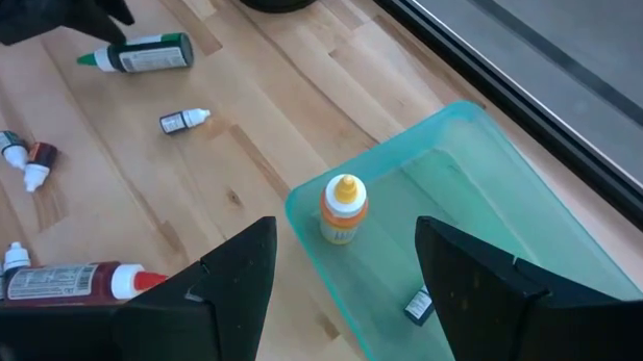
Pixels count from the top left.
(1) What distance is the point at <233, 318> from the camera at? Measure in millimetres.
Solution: 68 mm
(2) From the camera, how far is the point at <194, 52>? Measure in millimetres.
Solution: 394 mm
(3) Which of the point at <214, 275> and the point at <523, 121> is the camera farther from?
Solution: the point at <523, 121>
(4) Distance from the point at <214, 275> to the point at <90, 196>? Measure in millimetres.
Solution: 332 mm
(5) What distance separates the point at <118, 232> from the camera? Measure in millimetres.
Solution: 316 mm
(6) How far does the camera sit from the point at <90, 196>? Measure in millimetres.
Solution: 329 mm
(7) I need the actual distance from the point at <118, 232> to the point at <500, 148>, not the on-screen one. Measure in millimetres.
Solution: 386 mm
